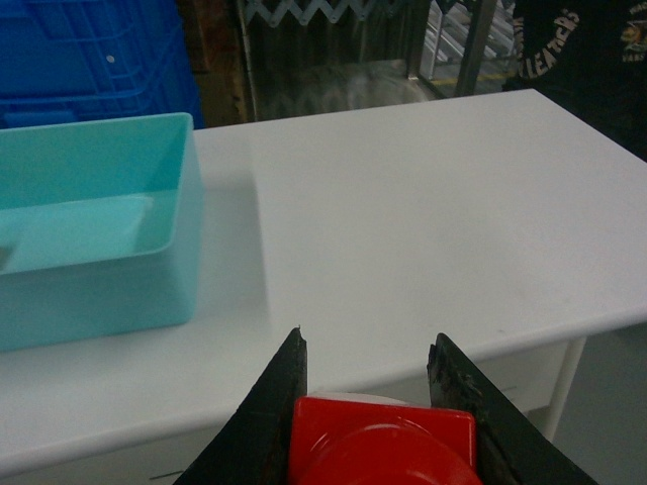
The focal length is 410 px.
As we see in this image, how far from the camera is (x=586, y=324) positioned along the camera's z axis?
38.7 centimetres

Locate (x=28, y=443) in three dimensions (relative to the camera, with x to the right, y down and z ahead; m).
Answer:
(-0.231, 0.147, 0.310)

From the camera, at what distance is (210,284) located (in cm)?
42.0

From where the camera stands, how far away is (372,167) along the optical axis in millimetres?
577

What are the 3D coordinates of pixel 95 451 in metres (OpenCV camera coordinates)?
(-0.183, 0.156, 0.316)

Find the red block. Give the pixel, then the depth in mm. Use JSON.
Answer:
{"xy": [379, 446], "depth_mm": 63}

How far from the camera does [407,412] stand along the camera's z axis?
0.072m

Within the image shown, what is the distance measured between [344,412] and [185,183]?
36.3cm

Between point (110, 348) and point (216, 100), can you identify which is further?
point (216, 100)

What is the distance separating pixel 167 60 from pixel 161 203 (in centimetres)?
44.0

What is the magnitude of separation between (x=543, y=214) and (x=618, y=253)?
9.0 centimetres

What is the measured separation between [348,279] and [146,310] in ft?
0.638

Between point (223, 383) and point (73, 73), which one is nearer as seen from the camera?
point (223, 383)

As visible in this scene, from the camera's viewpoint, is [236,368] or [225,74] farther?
[225,74]

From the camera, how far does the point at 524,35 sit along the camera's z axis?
1089 millimetres

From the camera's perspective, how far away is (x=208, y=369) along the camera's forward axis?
13.82 inches

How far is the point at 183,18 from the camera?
0.950 meters

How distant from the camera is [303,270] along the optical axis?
434mm
